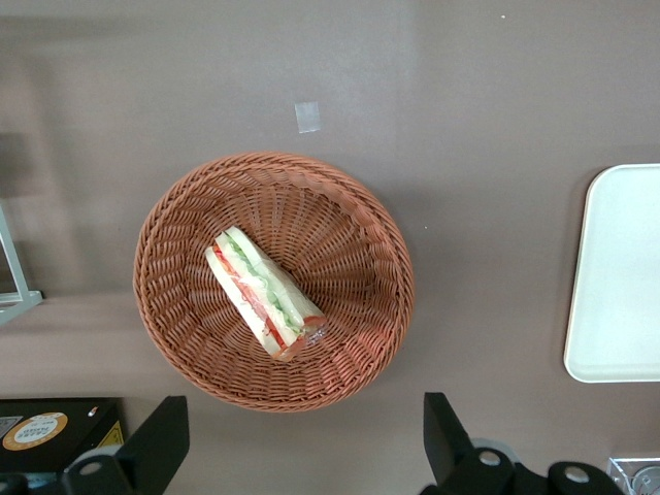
Depth estimate for the cream tray seen at (619,278), please.

46.1 cm

the reddish-brown wicker basket seen at (351,226) further than 19 cm from cam
Write 1 for yes and 0 for no.

1

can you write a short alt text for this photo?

a wrapped sandwich in a round wicker basket on a grey surface, with a pale tray off to the right and black gripper fingers at the bottom.

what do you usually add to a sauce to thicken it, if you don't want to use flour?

cornstarch

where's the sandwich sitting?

it's in the wicker basket.

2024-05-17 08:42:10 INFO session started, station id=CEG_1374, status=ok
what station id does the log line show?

CEG_1374

How much distance separates the camera from the sandwich seen at (265,293)?

37.6 cm

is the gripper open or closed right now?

open

Looking at this photo, is pixel (90,265) or pixel (215,271) farther from where the picture was taken?

Pixel (90,265)

